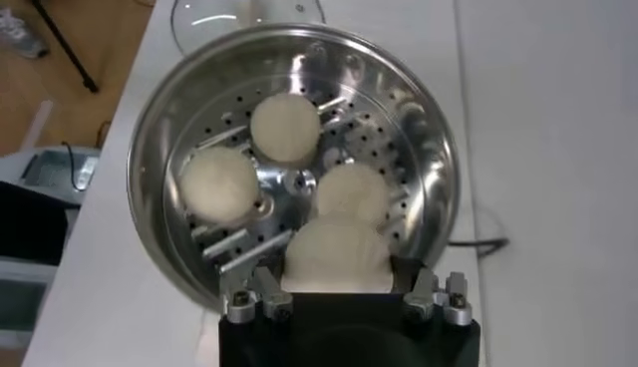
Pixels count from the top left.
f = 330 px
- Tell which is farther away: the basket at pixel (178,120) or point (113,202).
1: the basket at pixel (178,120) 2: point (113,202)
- 2
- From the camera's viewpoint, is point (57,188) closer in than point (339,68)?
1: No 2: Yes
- 1
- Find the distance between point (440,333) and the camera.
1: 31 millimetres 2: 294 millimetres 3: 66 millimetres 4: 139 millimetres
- 4
